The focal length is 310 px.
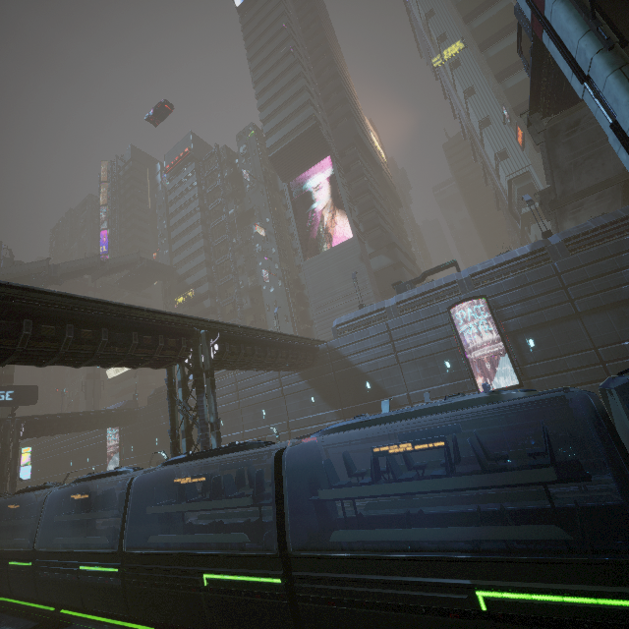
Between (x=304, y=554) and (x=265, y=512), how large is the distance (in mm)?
4278

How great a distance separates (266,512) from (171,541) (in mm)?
3490

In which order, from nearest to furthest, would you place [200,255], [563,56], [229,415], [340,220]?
1. [563,56]
2. [229,415]
3. [200,255]
4. [340,220]

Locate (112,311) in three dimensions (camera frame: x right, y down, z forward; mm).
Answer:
(-9392, -160, 14625)

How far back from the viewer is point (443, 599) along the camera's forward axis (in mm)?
6605

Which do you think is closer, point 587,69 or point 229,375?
point 587,69

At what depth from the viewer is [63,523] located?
17.4 m

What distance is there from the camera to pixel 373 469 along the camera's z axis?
836cm

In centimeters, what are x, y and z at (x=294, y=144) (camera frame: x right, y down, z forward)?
(-305, -2564, 4756)

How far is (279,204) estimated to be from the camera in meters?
61.5

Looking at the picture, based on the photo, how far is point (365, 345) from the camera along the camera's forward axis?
27.2 metres

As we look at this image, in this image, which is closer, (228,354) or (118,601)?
(118,601)

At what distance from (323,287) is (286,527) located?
119 feet

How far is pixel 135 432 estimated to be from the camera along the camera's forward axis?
42.8 metres

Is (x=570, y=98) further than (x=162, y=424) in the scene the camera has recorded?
No

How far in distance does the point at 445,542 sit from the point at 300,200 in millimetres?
59604

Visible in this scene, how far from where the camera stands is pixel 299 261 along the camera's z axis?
5059 cm

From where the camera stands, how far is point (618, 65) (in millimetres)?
9930

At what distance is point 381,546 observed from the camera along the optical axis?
959cm

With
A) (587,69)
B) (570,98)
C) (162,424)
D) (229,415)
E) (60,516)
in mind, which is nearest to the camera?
(587,69)

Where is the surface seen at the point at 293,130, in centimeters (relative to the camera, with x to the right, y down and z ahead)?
(-322, -2807, 4791)

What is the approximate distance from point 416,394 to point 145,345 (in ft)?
62.2

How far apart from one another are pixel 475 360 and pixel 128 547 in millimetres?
22383
